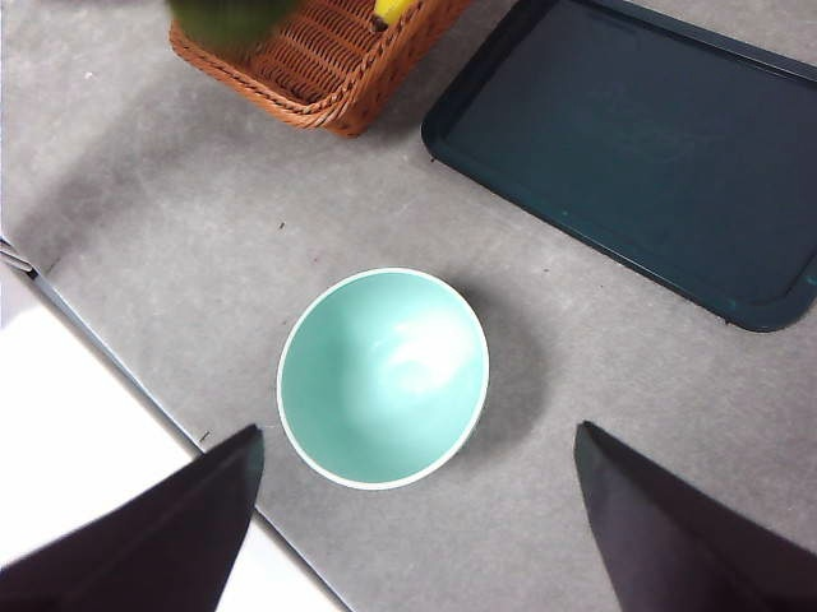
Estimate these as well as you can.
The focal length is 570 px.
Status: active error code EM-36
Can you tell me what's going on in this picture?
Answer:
A robot's gripper is over a grey surface with a pale teal bowl, a dark tray and a brown woven basket holding something yellow.
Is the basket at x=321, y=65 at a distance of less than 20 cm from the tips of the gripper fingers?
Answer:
no
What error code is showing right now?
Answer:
EM-36
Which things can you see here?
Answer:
I can see a bowl, a dark tray, a woven basket with something yellow in it, a blurry green object and two dark gripper fingers.
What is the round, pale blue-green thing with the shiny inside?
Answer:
A bowl
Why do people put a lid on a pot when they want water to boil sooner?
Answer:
The lid traps heat and steam, so the water warms up faster.
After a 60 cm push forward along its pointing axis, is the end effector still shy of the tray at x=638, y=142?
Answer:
no
